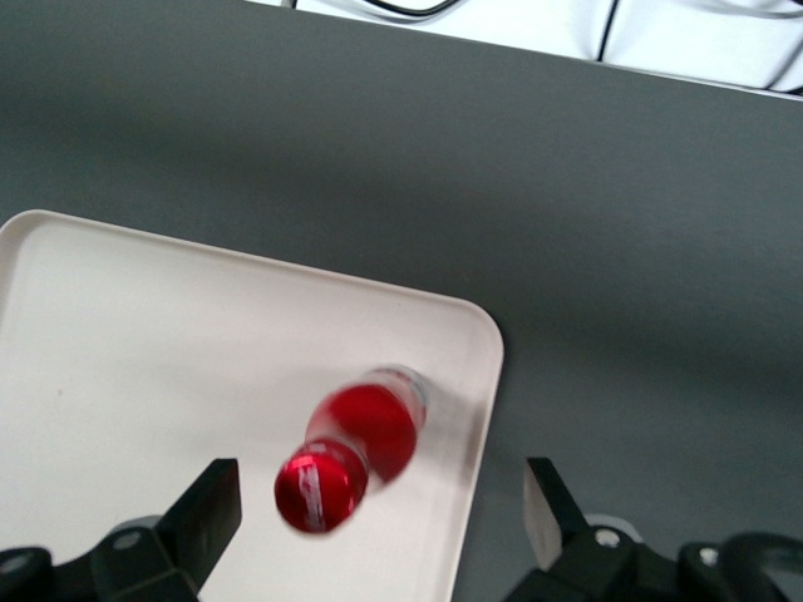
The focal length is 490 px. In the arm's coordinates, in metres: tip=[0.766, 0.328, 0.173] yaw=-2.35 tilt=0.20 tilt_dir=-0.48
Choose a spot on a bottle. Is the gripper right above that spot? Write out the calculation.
Bottle: pixel (358, 453)
Spot straight below the gripper: (395, 428)
Error right in the picture ≈ -0.008 m
Error up in the picture ≈ 0.000 m
Picture right, in the arm's axes = (cos(yaw), sin(yaw)) = (cos(-2.35), sin(-2.35)) = (-0.703, -0.711)
Picture up, in the arm's axes = (-sin(yaw), cos(yaw)) = (0.711, -0.703)
Move = error right × picture right + error up × picture up = -0.008 × (-0.703, -0.711) + 0.000 × (0.711, -0.703) = (0.006, 0.006) m
Target = tip + move = (0.766, 0.328) + (0.006, 0.006) = (0.772, 0.334) m
Distance to move = √(0.006² + 0.006²) = 0.008 m
Lined up (within 0.02 m)? 0.008 < 0.02, so yes
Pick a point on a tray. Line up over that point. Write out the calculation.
Tray: pixel (164, 340)
Spot straight below the gripper: (395, 428)
Error right in the picture ≈ -0.178 m
Error up in the picture ≈ 0.041 m
Picture right, in the arm's axes = (cos(yaw), sin(yaw)) = (cos(-2.35), sin(-2.35)) = (-0.703, -0.711)
Picture up, in the arm's axes = (-sin(yaw), cos(yaw)) = (0.711, -0.703)
Move = error right × picture right + error up × picture up = -0.178 × (-0.703, -0.711) + 0.041 × (0.711, -0.703) = (0.154, 0.098) m
Target = tip + move = (0.766, 0.328) + (0.154, 0.098) = (0.920, 0.426) m
Distance to move = √(0.154² + 0.098²) = 0.183 m
Lined up before moving (within 0.02 m)? 0.183 ≥ 0.02, so no
